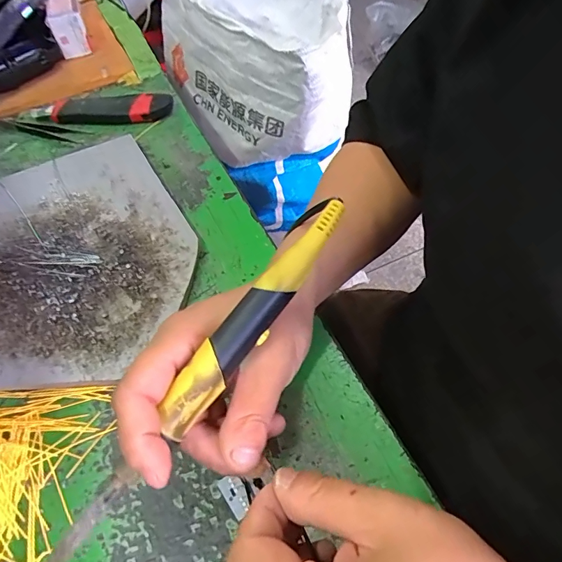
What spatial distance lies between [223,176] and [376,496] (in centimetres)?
33.6

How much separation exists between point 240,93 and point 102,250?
344 mm

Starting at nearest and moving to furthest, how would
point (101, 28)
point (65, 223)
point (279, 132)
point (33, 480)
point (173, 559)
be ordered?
point (173, 559) → point (33, 480) → point (65, 223) → point (279, 132) → point (101, 28)

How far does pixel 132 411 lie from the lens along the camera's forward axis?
6.71 inches

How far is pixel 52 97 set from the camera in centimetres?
53.7

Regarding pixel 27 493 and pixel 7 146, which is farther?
pixel 7 146

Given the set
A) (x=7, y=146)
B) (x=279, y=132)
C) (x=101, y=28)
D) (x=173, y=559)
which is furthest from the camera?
(x=101, y=28)

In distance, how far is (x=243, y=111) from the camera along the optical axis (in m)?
0.604

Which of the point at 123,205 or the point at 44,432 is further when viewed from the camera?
the point at 123,205

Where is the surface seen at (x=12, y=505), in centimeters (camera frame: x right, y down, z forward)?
(-15.9, 13.3, 24.7)

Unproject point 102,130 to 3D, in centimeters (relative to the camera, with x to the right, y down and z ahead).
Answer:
(-20.7, -17.6, 48.5)

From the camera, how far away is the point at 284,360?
20.3 cm

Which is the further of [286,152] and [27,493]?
[286,152]

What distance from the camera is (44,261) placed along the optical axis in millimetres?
350

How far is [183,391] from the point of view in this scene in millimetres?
183

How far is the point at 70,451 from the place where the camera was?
26.8 centimetres

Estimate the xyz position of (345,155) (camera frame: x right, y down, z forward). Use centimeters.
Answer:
(5.2, -10.1, 33.5)

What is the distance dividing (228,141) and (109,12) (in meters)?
0.273

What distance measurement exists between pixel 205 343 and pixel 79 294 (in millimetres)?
185

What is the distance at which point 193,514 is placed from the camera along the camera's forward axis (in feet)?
0.802

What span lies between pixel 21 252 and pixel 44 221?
42mm

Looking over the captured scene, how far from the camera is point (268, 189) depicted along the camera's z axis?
749 mm

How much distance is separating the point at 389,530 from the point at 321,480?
3.3cm
